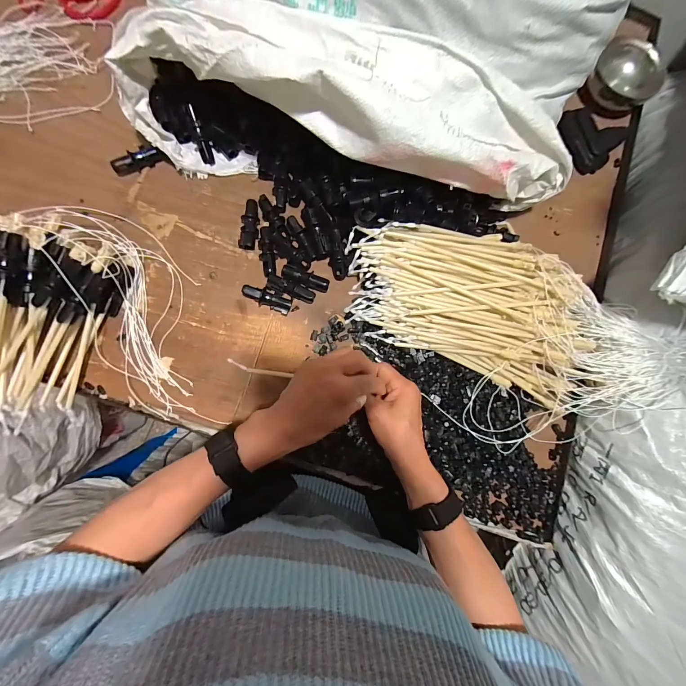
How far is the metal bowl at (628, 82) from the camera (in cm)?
50.6
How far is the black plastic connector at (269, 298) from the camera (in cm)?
42.1
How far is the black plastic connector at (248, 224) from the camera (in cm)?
43.7
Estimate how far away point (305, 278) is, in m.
0.424
